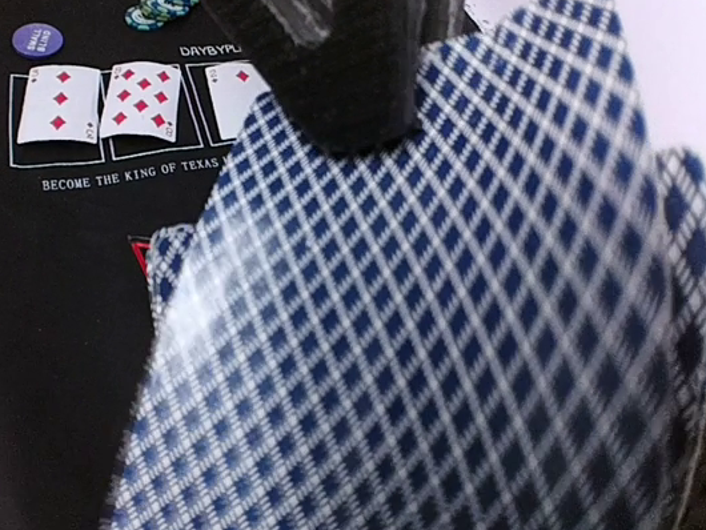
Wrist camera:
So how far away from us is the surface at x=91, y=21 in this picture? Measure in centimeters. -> Estimated at 32.5 cm.
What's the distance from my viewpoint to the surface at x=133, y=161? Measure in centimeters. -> 29.4 cm from the camera.
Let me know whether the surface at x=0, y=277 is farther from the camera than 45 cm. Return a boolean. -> false
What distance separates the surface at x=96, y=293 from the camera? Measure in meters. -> 0.246 m.
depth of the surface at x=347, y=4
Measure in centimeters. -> It's about 4.8 cm away.
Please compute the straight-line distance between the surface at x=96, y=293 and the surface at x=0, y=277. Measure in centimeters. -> About 6.3 cm, straight-line.
